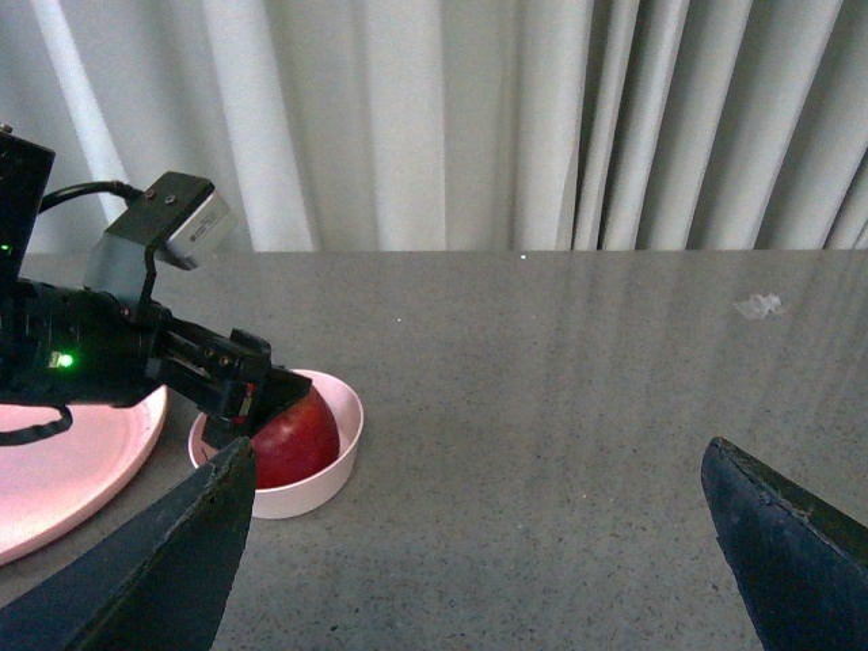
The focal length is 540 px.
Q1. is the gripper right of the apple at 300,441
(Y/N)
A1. Y

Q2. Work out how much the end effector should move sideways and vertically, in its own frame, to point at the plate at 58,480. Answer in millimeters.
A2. 282 mm to the left; 219 mm down

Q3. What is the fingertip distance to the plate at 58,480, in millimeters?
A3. 412 mm

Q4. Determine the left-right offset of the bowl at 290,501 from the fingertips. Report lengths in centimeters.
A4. 10.3 cm to the left

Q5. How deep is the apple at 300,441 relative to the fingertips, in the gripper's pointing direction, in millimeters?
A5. 191 mm

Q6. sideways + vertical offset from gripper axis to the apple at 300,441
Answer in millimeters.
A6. 95 mm to the left; 167 mm down

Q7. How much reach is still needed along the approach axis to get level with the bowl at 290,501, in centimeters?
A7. 17.6 cm

